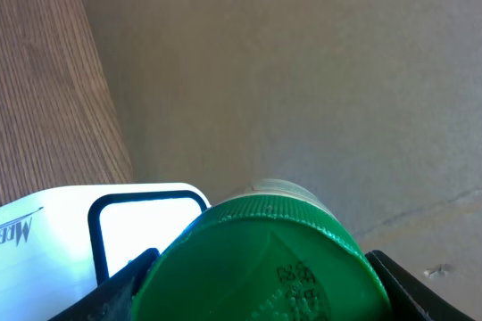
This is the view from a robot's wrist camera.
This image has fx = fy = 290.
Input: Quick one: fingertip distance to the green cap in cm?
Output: 2.9 centimeters.
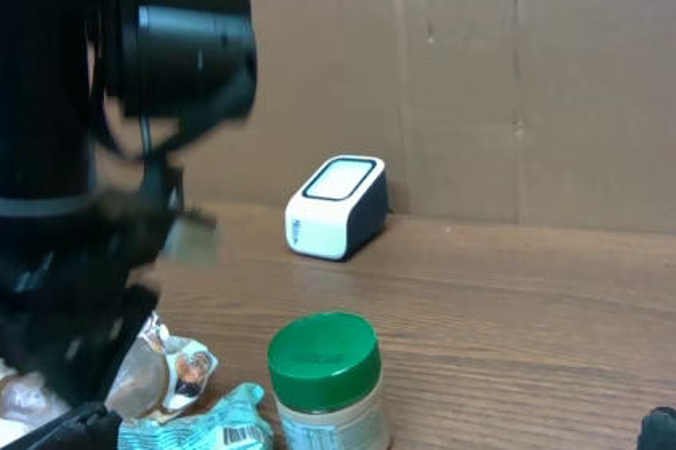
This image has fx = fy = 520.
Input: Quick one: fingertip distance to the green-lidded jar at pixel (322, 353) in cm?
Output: 21.2 centimeters.
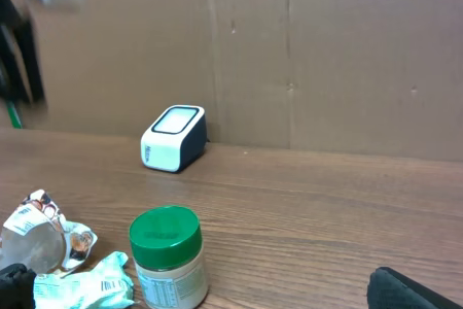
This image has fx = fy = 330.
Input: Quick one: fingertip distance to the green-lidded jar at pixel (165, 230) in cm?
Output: 21.4 centimeters.
